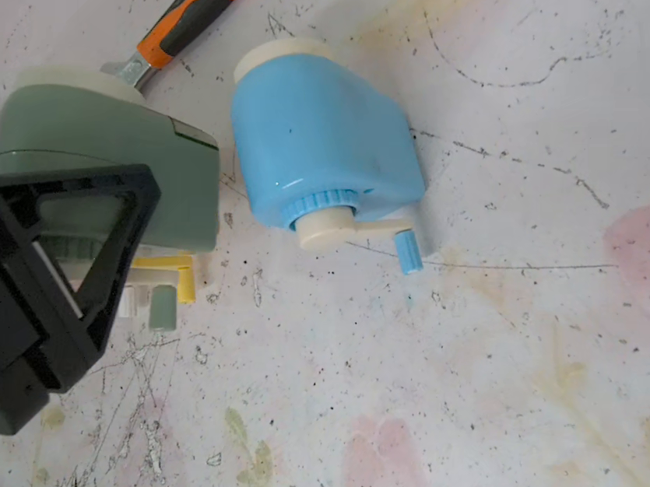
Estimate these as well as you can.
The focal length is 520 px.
Q1. Give me the range from the camera to the blue sharpener at (314,146). I need it in mm. Digits only.
A1. 213

Q2. How far back from the lens is the spot at pixel (19,247), in mm? Digits only.
A2. 173

Q3. Give the depth of the spot at pixel (409,274) relative to the camera. I need it in mm. Digits only.
A3. 252

Q4. Tell me how far into the scene the spot at pixel (294,202) sits, measured from the camera. I need it in mm. Digits only.
A4. 222

Q5. Quick one: depth of the spot at pixel (217,76), in mm? Digits only.
A5. 371

Q6. Answer this for the image: the spot at pixel (373,198) closer to the camera than the spot at pixel (259,261)?
A6. yes

Q7. How far is the spot at pixel (373,198) to the spot at pixel (19,247), in mm? Digits only.
A7. 131

